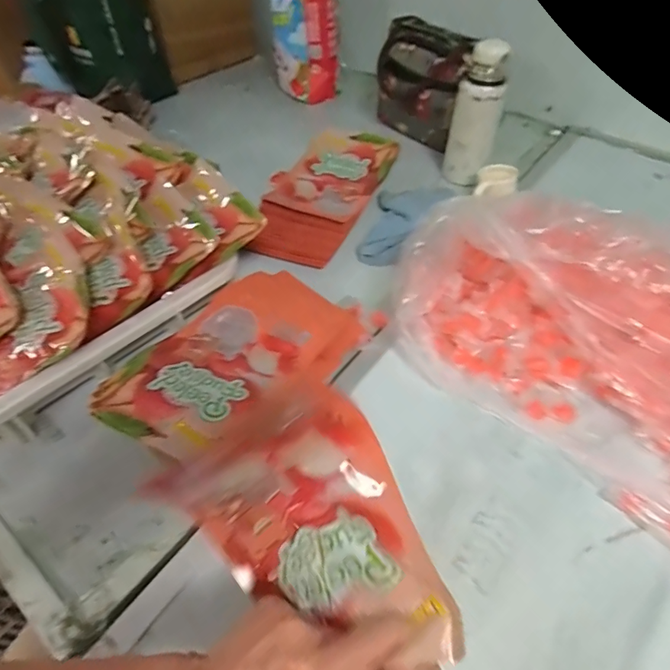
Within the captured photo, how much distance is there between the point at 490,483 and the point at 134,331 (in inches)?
16.35

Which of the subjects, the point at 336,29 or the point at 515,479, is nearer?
the point at 515,479

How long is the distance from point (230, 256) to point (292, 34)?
2.331 feet

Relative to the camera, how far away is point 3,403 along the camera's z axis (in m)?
0.44

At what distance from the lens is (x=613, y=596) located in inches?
15.27

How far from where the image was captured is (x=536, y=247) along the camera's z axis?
50.1cm

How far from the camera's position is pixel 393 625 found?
26.9cm

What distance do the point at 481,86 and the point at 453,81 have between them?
0.387 ft

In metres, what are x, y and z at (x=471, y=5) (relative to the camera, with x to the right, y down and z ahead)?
(0.431, -1.041, 1.401)

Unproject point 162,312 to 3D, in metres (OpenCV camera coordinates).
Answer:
(-0.202, -0.026, 0.519)

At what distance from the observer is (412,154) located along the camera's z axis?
95.7 centimetres

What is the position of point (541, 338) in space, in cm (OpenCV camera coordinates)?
(25.1, 0.4, 53.9)

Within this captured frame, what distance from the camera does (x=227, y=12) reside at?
48.07 inches

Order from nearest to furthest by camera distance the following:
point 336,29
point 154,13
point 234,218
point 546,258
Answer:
point 546,258 < point 234,218 < point 336,29 < point 154,13

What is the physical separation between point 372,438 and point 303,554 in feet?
0.32

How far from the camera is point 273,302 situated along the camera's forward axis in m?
0.57

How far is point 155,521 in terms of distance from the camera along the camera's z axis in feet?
1.41

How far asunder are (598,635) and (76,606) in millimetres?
441

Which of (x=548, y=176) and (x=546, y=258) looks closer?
(x=546, y=258)

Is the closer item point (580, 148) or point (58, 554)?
point (58, 554)

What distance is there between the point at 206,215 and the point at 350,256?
21.5 cm

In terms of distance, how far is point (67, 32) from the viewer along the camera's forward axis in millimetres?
887

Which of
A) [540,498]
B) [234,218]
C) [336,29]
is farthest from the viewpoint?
[336,29]
